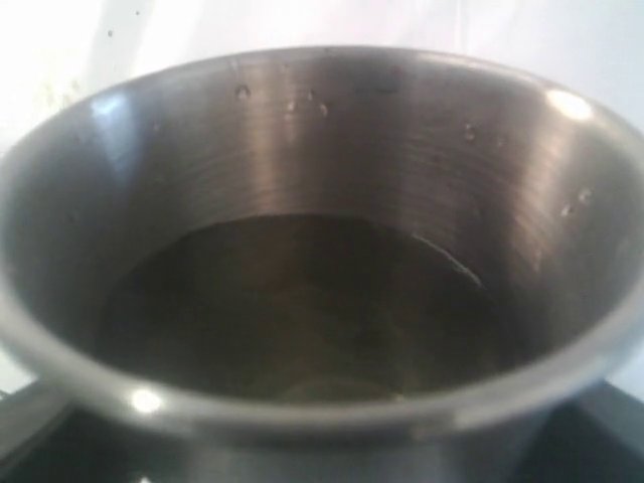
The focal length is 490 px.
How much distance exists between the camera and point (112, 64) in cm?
54.3

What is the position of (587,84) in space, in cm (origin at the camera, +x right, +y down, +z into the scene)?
(19.5, -9.9, 36.7)

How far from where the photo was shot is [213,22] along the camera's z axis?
0.476 meters

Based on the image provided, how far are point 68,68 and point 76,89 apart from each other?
2.4 centimetres

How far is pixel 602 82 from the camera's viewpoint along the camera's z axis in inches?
14.29

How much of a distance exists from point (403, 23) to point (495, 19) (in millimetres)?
71

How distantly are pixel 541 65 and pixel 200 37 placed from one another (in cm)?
31.0

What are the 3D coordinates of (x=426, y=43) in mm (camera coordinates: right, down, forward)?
(85, -142, 402)

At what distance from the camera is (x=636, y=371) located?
0.423m

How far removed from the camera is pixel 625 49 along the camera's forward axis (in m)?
0.353

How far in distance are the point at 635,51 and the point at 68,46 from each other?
1.806 ft

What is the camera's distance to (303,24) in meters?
0.439

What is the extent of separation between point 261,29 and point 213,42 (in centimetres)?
5.4

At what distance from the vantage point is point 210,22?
477 millimetres

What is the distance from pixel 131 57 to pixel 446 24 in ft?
1.079

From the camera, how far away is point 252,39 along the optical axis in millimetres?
464

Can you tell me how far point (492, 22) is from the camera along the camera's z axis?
14.92 inches

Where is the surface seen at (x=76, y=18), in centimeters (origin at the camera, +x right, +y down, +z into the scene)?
(-26.5, -21.9, 54.5)
